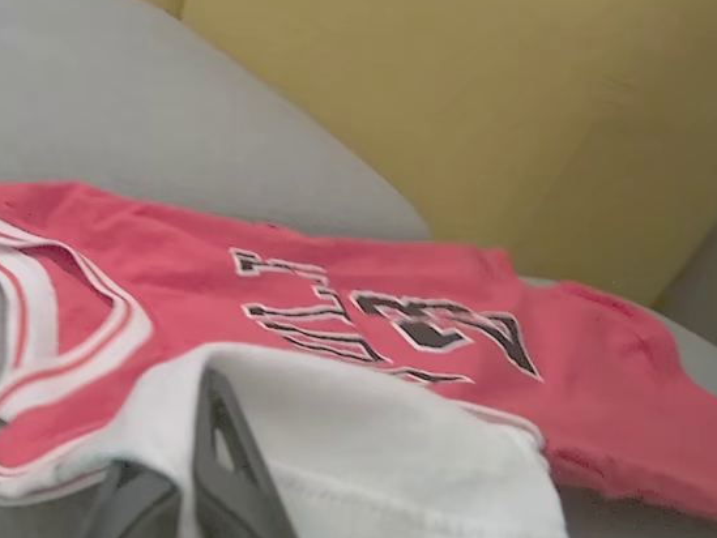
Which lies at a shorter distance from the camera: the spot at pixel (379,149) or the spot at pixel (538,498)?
The spot at pixel (538,498)
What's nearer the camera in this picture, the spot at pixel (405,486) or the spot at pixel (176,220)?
The spot at pixel (405,486)
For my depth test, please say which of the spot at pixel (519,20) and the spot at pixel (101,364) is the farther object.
The spot at pixel (519,20)
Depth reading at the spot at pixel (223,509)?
7.2 cm
